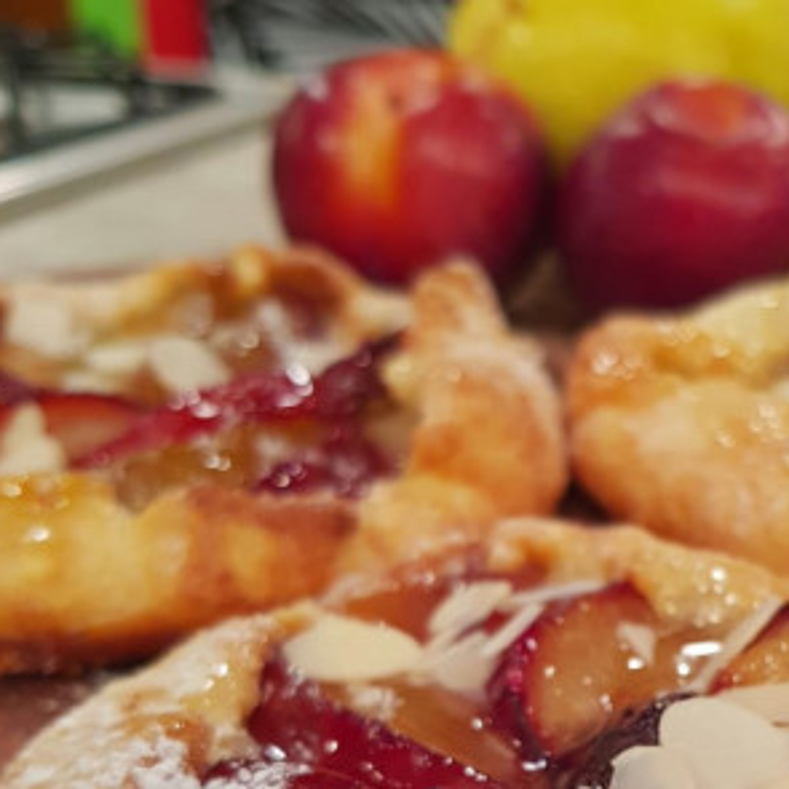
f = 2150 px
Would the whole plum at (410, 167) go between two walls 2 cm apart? no
